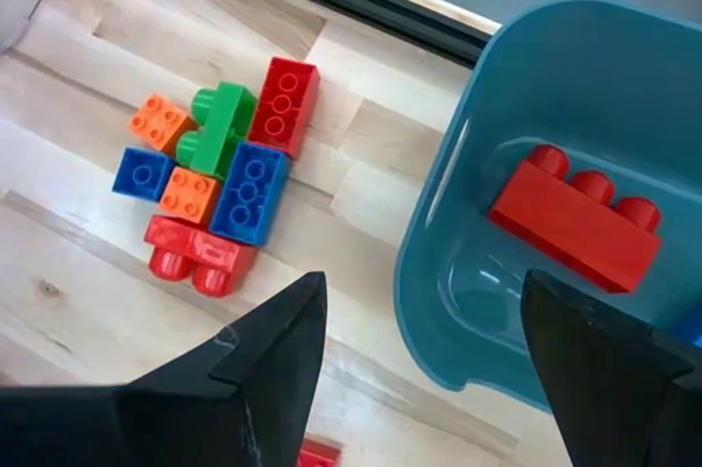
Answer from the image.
For the fingers to line up with the red brick, the hand should shift 100mm to the right.
Moving straight along its axis, the tool tip reaches the level of the red brick after 151mm.
